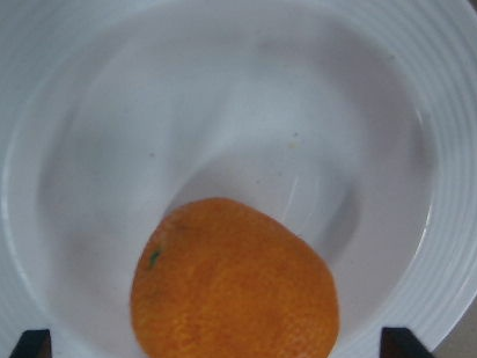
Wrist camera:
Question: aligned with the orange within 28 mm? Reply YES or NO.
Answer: YES

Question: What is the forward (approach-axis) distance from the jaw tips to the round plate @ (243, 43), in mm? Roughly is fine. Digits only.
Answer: 79

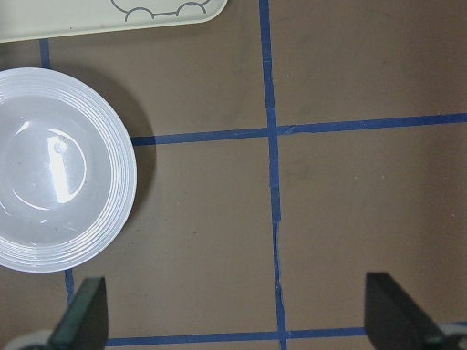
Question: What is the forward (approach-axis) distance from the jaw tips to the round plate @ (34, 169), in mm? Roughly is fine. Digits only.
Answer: 320

